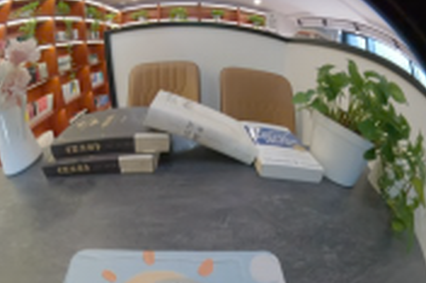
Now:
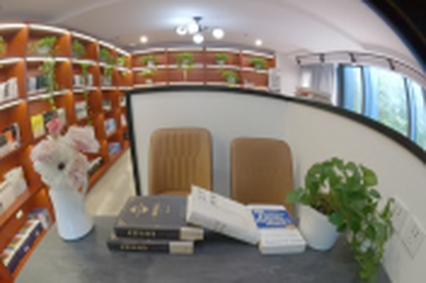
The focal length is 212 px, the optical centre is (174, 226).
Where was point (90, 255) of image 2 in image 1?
[25, 187]
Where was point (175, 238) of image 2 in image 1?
[128, 150]
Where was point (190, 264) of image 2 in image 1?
[146, 186]
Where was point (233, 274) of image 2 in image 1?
[215, 201]
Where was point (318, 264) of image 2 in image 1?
[341, 202]
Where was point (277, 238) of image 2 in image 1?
[281, 157]
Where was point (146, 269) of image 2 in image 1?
[82, 196]
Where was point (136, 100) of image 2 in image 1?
[116, 39]
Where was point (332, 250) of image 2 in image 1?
[356, 188]
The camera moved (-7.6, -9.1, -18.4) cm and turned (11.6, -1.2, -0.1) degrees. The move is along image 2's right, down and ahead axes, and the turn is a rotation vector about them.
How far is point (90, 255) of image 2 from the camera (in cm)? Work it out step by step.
Match in image 1: (25, 187)
Lens distortion: too large to triangulate
Estimated depth ~ 56.6 cm
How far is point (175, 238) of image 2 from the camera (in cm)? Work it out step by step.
Match in image 1: (128, 150)
Lens distortion: too large to triangulate
Estimated depth ~ 55.3 cm
